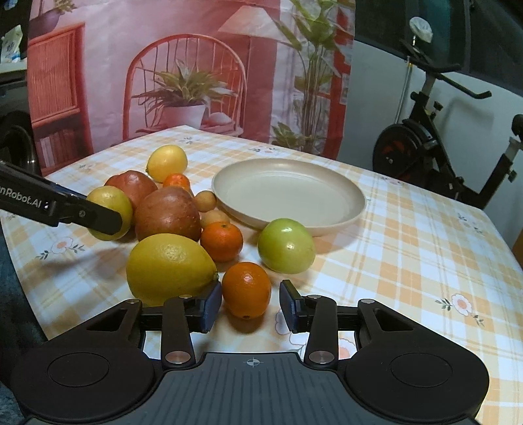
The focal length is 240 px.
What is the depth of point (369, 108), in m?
1.301
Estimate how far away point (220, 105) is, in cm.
75.5
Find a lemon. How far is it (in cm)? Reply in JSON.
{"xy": [167, 266], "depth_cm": 14.7}
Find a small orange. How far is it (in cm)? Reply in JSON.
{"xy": [245, 283], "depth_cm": 13.4}
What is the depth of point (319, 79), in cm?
83.3
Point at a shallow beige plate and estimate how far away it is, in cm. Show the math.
Position in the image: (258, 192)
Edge pixels: (212, 186), (365, 205)
Apparent size = √((365 − 212)² + (205 − 186)²) = 154 px
Physical size ≈ 19.1 cm
Depth = focal length × physical size / apparent size = 240 × 19.1 / 154 = 29.8 cm
